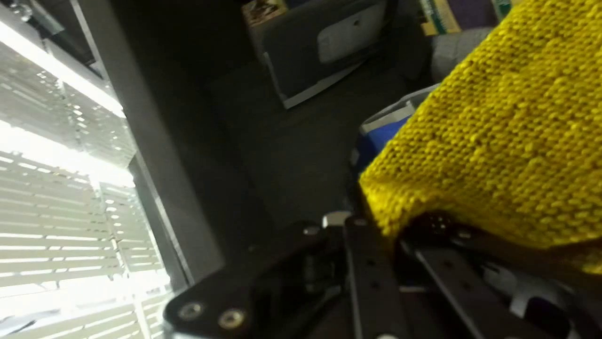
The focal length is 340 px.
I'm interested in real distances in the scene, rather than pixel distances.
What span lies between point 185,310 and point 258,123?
0.540 m

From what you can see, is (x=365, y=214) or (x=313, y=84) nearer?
(x=365, y=214)

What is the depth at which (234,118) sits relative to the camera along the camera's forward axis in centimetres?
61.4

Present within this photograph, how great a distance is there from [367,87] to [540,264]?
0.535m

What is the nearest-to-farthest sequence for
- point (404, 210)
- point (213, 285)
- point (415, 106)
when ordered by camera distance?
point (213, 285) → point (404, 210) → point (415, 106)

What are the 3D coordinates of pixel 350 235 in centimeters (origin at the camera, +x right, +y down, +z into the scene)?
(1.6, 2.2, 11.6)

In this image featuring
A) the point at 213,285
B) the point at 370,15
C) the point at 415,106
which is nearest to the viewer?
the point at 213,285

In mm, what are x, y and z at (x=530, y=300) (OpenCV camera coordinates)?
(67, 39, 102)

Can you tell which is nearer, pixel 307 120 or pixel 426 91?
pixel 426 91

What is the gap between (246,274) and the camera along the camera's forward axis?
96mm

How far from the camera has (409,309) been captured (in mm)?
86

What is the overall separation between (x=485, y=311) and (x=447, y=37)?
15.77 inches

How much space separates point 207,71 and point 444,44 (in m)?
0.375

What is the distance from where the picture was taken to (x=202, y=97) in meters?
0.529

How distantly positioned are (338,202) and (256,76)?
272 millimetres

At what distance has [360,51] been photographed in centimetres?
55.3

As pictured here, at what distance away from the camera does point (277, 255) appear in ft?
0.345

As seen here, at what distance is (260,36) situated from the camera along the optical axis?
0.434 meters

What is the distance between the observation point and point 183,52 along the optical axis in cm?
51.8

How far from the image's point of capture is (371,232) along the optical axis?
119 millimetres

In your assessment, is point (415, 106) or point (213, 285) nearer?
point (213, 285)

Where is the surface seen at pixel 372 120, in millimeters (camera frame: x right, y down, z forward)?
(74, -51, 359)

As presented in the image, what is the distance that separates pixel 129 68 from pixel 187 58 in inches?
11.80
